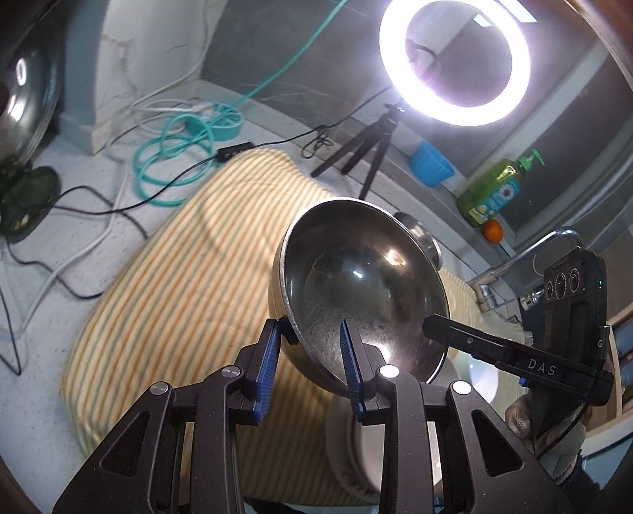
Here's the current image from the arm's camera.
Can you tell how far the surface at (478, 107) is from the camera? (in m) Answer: 0.263 m.
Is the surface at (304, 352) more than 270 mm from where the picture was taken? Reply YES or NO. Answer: NO.
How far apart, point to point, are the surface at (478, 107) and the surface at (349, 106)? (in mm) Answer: 249 mm.
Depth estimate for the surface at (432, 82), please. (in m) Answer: 0.259 m.
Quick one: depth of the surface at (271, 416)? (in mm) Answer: 185 mm.
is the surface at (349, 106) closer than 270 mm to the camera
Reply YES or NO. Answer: NO.
